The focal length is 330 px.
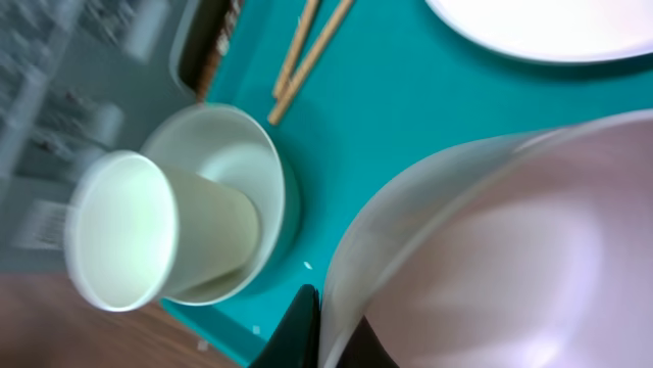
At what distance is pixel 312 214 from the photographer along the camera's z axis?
0.22 metres

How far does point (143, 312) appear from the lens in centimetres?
26.6

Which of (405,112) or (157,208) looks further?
(405,112)

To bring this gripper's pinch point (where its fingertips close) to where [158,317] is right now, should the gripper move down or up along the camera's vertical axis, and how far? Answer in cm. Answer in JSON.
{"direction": "down", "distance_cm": 7.2}

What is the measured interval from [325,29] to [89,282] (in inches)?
8.41

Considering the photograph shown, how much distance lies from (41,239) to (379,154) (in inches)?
9.10

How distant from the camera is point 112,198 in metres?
0.17

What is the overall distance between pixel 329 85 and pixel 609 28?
157 mm

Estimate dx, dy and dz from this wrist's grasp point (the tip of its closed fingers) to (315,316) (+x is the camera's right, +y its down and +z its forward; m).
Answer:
(-0.002, -0.003, -0.017)

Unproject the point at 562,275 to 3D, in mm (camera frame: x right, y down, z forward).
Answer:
(85, 33, 117)

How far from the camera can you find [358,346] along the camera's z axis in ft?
0.20

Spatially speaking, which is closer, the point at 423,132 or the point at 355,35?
the point at 423,132

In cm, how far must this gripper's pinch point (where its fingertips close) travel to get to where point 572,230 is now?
9.0

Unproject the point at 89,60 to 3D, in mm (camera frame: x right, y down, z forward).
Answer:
(-150, -78, 210)

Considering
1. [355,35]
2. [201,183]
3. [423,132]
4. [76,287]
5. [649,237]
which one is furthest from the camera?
[76,287]

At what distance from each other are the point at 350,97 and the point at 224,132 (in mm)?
88

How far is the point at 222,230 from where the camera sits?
0.18m

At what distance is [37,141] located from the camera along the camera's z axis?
0.20m

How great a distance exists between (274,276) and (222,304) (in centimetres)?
4.7

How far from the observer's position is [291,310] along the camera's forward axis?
0.255ft

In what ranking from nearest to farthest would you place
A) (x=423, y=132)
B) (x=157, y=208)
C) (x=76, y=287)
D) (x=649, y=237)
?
(x=649, y=237), (x=157, y=208), (x=423, y=132), (x=76, y=287)

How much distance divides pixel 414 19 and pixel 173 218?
0.19 meters

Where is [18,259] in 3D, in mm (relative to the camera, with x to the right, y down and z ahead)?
(-198, 50, 213)

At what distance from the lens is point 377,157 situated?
212 mm

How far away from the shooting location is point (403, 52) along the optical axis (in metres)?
0.22

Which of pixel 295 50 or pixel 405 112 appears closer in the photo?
pixel 405 112

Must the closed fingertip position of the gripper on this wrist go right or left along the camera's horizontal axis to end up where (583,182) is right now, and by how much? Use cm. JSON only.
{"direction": "right", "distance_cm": 8.1}
